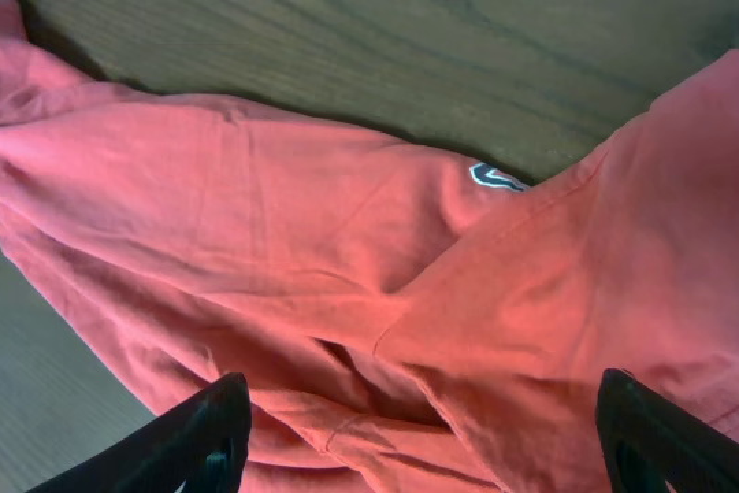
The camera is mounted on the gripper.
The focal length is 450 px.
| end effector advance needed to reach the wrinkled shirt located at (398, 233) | 0.15m |
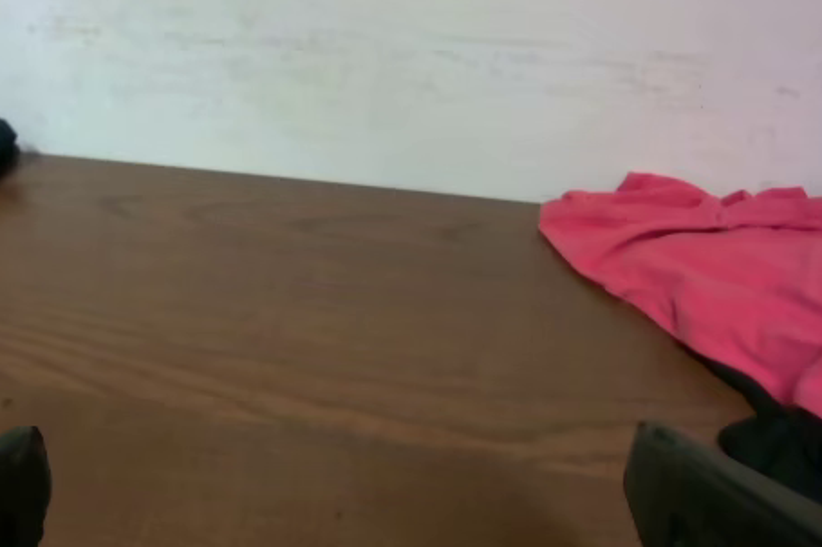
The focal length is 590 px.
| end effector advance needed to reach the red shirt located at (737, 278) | 0.31m |
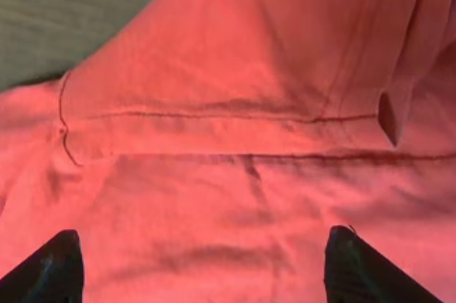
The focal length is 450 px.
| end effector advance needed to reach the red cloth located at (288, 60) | 0.10m |
